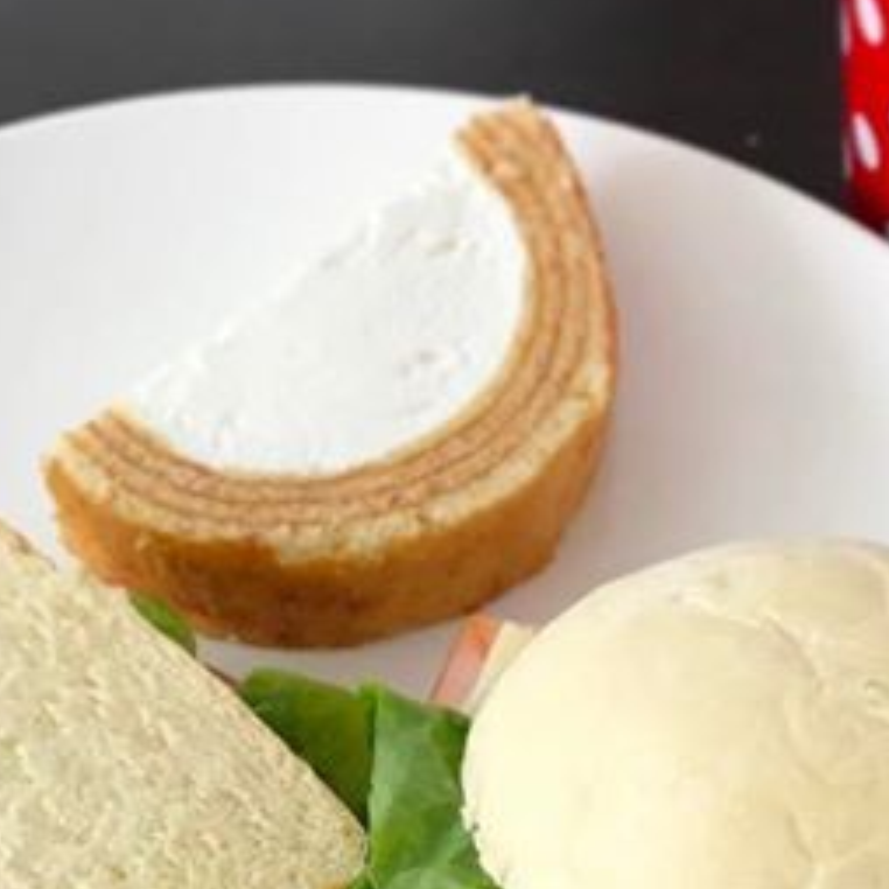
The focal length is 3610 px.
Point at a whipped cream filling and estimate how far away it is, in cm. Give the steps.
Pixel: (355, 341)
Edge pixels: (180, 449), (519, 239)
Apparent size = sqrt((519 - 180)**2 + (449 - 239)**2) = 399 px
Actual size ~ 5.9 cm
Depth = focal length * actual size / apparent size = 3610 * 5.9 / 399 = 53.4 cm
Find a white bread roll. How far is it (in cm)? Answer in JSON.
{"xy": [831, 813], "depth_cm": 42.6}
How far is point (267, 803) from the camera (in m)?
0.471
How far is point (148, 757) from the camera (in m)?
0.473
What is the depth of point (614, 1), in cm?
63.3
